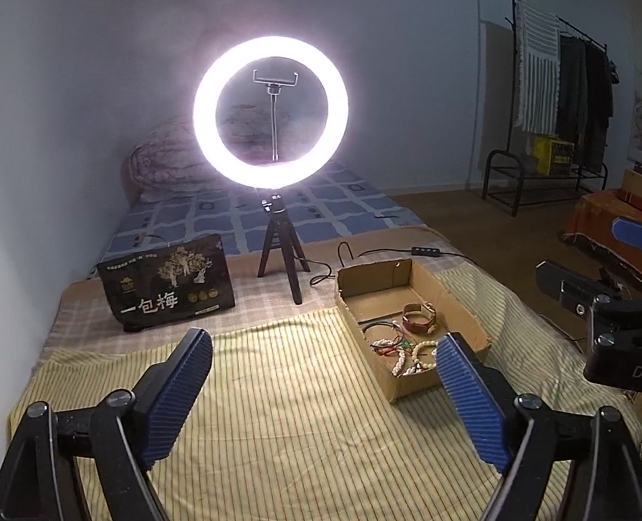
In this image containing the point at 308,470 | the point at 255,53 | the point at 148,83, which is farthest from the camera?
the point at 148,83

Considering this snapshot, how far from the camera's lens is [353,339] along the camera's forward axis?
0.513 metres

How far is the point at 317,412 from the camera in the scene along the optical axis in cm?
39.5

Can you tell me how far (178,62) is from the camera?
1301 millimetres

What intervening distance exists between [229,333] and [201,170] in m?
0.888

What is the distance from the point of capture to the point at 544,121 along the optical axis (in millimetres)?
1663

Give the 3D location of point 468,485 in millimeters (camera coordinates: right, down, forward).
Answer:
(174, 269, 279)

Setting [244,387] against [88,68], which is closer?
[244,387]

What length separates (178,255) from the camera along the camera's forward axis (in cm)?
51.3

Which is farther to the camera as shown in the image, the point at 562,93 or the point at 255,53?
the point at 562,93

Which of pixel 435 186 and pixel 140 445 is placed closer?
pixel 140 445

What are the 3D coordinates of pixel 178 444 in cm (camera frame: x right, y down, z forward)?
(-18.4, 24.3, 33.7)

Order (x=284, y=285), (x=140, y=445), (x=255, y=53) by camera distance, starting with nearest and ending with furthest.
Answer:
(x=140, y=445), (x=255, y=53), (x=284, y=285)

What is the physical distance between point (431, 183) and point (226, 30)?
1678 millimetres

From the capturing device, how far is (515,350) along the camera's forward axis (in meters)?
0.464

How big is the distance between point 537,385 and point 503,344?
0.106 m

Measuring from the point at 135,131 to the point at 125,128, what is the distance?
15.8 centimetres

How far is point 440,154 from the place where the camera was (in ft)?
6.772

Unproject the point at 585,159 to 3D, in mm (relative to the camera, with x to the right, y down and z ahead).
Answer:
(2187, -809, 1865)

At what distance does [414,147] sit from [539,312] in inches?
54.35

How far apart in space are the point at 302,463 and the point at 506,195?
2.370 meters

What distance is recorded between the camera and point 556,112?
1.650m

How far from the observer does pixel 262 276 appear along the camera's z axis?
0.690 m
